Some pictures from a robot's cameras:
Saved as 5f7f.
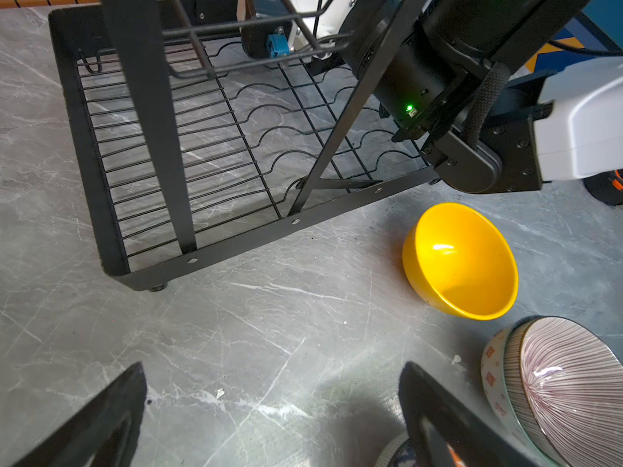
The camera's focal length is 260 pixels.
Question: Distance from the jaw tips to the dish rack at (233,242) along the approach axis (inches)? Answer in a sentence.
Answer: To be level with the dish rack at (233,242), the gripper must still advance 5.3 inches.

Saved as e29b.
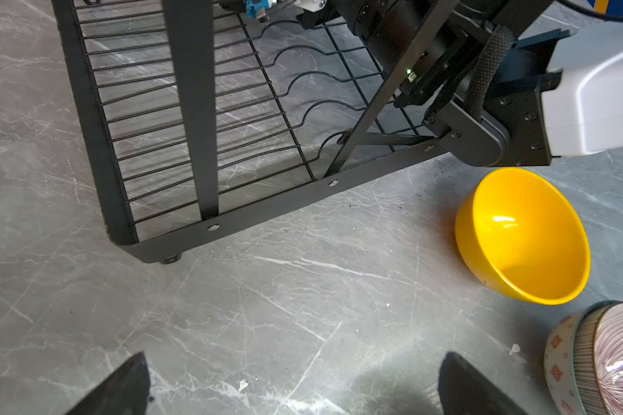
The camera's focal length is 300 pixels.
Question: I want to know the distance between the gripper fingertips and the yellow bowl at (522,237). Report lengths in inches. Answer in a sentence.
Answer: Distance from the claw tips to the yellow bowl at (522,237) is estimated at 12.1 inches.

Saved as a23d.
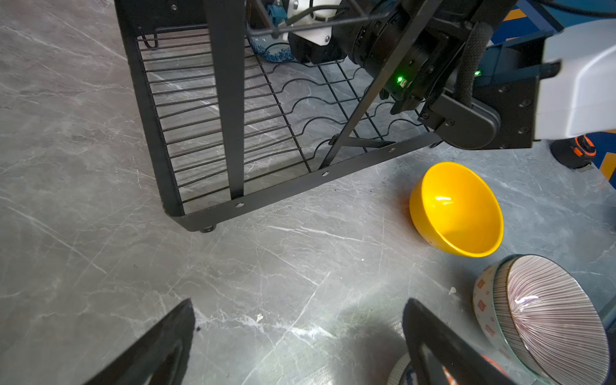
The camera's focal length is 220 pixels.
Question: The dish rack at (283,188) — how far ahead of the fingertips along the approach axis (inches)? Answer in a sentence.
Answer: Ignoring sideways offset, the dish rack at (283,188) is ahead of the fingertips along the tool axis by 5.5 inches.

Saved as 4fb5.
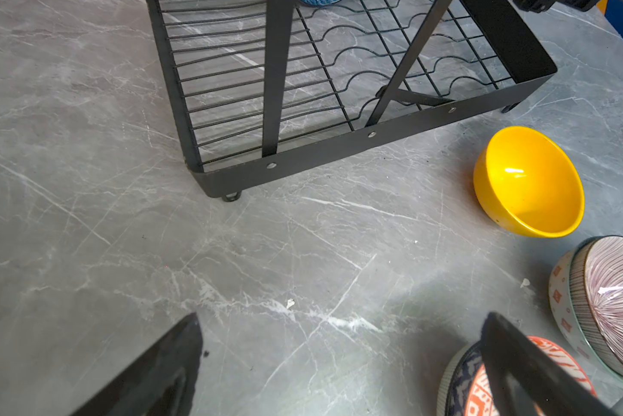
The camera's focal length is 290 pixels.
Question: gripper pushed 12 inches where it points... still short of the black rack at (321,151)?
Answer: no

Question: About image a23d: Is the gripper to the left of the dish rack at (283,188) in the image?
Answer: no

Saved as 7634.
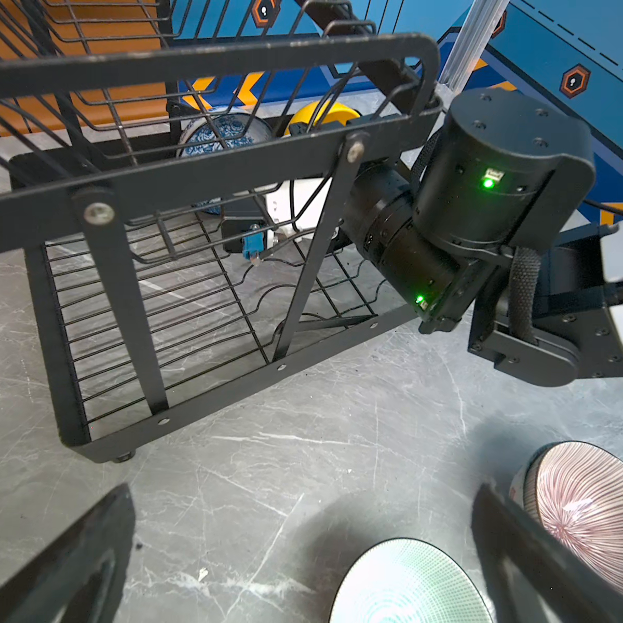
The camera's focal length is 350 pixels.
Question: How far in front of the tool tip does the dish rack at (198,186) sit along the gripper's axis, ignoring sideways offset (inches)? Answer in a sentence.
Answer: The fingertips would come level with the dish rack at (198,186) after a forward move of 2.5 inches.

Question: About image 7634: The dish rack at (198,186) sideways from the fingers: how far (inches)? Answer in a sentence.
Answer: Relative to the jaws, the side-to-side position of the dish rack at (198,186) is 1.4 inches to the left.

